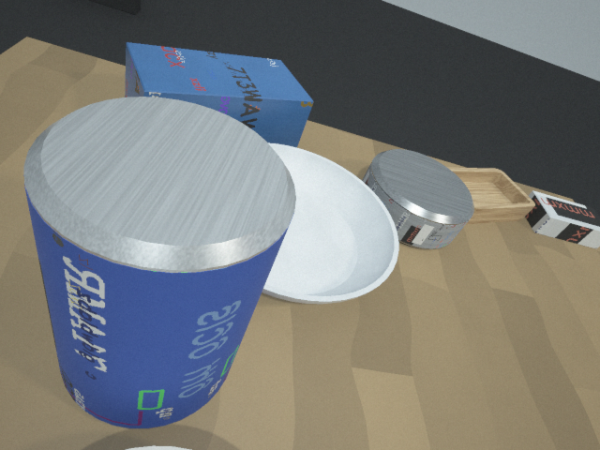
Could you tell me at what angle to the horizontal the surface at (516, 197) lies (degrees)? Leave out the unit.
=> 88
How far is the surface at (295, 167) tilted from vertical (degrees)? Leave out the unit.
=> 39
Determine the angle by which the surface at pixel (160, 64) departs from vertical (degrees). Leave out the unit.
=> 90
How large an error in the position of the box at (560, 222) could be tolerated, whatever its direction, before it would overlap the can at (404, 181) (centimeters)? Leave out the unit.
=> 9.5
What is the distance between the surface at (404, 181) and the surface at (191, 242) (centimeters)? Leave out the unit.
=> 22.6
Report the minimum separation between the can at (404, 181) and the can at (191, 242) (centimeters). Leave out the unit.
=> 13.9
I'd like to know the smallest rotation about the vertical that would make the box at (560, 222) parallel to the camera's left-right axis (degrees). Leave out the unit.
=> 0
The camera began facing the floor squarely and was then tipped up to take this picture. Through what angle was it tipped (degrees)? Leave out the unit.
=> 49
